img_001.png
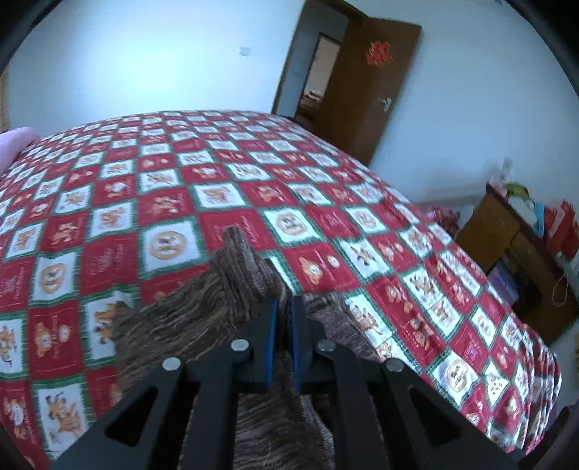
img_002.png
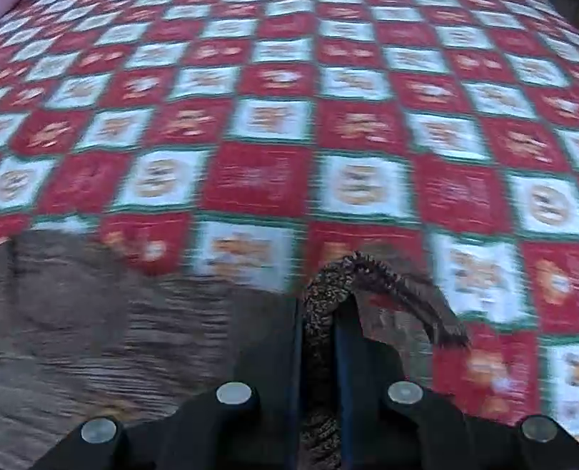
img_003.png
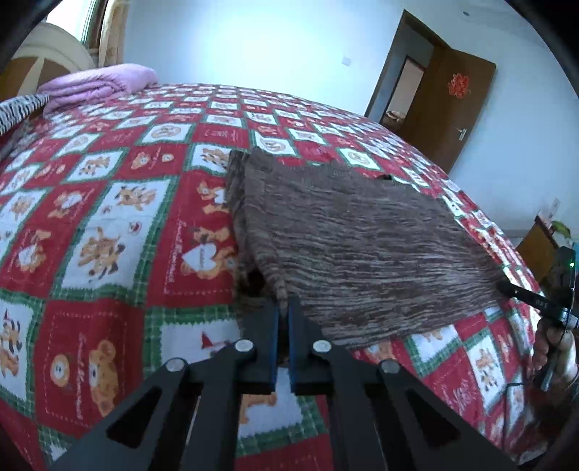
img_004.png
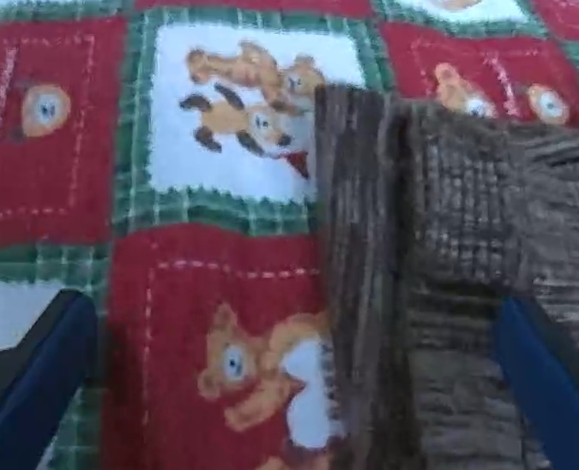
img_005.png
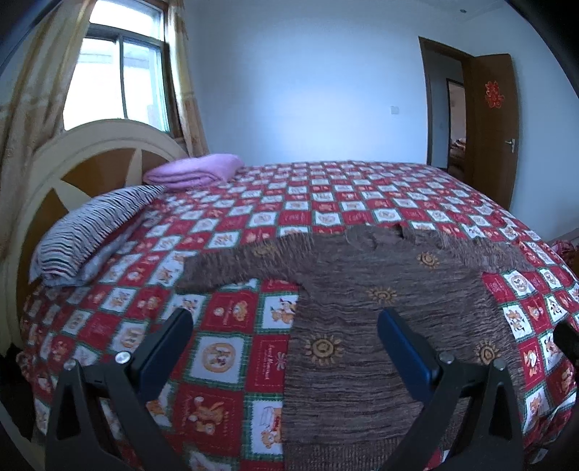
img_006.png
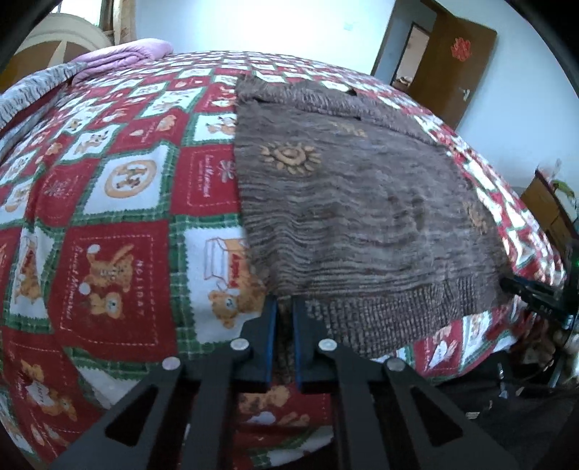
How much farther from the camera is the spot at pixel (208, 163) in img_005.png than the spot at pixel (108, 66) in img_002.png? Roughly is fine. 0.5m.
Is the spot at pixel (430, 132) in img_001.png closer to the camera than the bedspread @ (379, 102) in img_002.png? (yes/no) No.
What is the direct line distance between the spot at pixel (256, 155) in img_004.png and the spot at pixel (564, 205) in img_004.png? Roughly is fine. 0.1m.
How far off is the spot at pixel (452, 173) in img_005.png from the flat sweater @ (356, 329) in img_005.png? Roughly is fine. 4.8m.
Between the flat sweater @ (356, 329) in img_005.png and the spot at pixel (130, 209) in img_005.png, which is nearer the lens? The flat sweater @ (356, 329) in img_005.png.
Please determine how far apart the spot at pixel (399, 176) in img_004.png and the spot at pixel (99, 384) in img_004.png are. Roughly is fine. 0.1m.
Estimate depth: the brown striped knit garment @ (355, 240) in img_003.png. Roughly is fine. 0.2m.
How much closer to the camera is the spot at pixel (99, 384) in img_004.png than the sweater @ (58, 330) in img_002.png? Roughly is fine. 0.2m.
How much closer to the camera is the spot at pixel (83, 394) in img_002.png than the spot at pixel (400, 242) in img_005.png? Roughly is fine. 0.2m.
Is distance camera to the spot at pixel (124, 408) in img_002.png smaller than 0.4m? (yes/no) Yes.
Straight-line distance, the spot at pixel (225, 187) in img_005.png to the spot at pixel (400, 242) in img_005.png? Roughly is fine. 0.8m.
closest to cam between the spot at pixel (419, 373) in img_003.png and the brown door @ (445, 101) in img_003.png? The spot at pixel (419, 373) in img_003.png.
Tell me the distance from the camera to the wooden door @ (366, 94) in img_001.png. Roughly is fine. 1.9m.
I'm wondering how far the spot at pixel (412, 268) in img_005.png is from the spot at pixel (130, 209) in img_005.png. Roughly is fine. 0.9m.
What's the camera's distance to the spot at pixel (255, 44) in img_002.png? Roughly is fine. 0.6m.
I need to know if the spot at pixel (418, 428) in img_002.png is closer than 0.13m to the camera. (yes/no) Yes.
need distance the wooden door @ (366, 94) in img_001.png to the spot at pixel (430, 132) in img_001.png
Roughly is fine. 0.8m.
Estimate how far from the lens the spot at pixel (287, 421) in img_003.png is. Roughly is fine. 0.1m.
